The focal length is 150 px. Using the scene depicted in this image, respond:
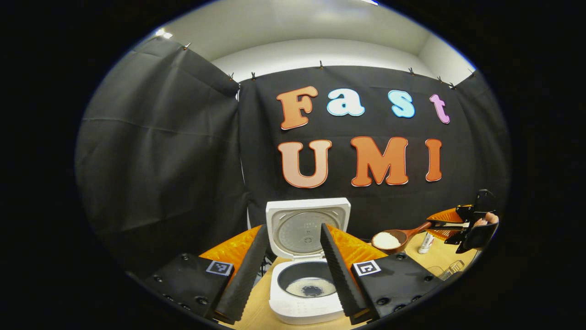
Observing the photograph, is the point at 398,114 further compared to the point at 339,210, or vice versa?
the point at 398,114

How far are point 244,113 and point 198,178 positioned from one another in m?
0.64

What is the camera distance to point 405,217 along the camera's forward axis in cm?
65.3

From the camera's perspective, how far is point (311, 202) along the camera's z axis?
38.7cm

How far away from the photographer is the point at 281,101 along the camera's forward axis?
932mm

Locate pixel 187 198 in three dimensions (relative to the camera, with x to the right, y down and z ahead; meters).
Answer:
(-0.465, 0.160, 0.501)

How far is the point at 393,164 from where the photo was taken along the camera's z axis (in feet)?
2.35

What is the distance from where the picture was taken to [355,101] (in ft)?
2.65

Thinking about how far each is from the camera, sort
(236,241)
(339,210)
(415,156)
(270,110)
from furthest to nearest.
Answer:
(270,110)
(415,156)
(339,210)
(236,241)

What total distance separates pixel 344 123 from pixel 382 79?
0.56 metres

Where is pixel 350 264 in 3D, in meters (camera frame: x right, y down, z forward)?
(0.036, 0.071, 0.068)

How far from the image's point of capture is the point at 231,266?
0.203 ft

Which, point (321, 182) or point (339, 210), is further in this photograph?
point (321, 182)

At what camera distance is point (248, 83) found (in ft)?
3.22

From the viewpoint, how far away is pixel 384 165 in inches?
28.87

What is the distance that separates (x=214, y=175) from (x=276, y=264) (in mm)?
599

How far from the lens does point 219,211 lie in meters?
0.70

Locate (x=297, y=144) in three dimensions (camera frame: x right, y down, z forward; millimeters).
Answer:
(23, -152, 899)

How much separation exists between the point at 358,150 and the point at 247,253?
829mm

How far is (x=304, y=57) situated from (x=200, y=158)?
4.039ft

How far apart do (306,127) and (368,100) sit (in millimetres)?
473

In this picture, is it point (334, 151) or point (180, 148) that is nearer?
point (180, 148)

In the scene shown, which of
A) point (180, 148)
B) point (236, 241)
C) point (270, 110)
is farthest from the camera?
point (270, 110)
